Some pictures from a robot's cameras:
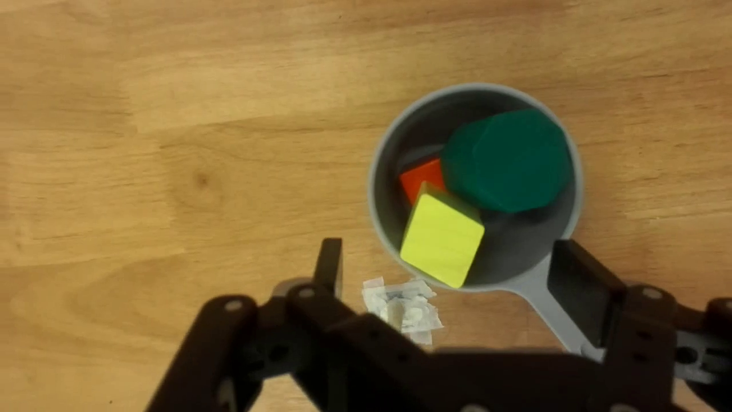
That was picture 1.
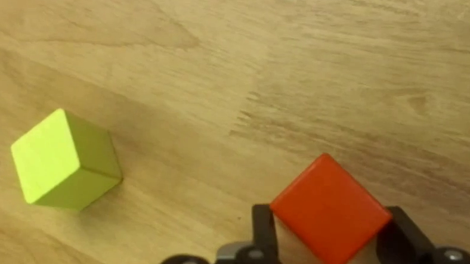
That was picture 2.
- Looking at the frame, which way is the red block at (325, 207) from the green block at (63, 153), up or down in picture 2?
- Down.
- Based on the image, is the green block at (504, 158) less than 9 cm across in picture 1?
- Yes.
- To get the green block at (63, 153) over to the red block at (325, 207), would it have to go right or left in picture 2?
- Right.
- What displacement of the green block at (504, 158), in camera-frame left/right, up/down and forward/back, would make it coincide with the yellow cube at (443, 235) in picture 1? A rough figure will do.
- 2 cm to the left / 3 cm down / 1 cm forward.
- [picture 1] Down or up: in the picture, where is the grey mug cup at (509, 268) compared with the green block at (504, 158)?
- Down.
